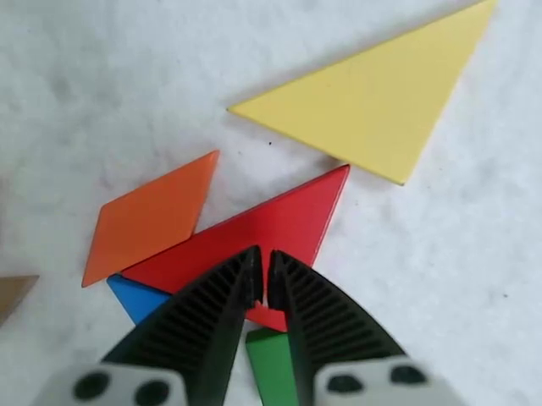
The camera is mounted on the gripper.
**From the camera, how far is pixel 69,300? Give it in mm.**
Approximately 159mm

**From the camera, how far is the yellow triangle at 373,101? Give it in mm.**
Approximately 136mm

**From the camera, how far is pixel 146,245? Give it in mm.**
Approximately 149mm

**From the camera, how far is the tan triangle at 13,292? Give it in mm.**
Approximately 154mm

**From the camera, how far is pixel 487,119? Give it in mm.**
Approximately 140mm

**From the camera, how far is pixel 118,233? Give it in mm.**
Approximately 150mm

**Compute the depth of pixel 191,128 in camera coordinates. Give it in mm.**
Approximately 143mm

